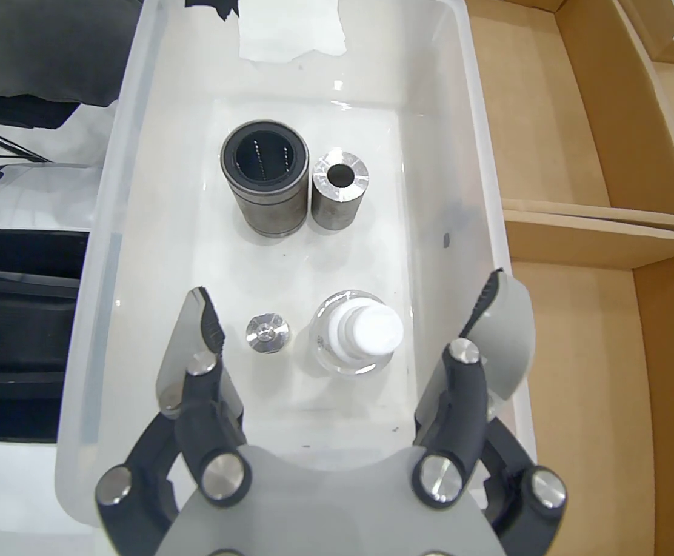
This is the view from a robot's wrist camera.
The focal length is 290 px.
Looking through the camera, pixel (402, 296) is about 23.6 cm away.
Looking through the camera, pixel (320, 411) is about 21.2 cm away.
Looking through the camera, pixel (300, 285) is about 22.9 cm away.
